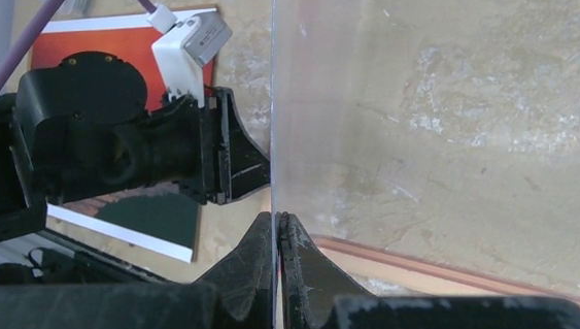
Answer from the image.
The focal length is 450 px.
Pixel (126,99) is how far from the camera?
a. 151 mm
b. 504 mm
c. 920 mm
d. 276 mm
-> d
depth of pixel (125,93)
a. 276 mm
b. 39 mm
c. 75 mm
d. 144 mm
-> a
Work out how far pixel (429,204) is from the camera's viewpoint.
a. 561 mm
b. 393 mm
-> b
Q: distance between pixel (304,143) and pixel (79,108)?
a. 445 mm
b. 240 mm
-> b
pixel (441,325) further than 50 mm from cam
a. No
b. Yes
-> a
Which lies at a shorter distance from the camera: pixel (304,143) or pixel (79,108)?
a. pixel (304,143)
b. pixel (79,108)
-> b
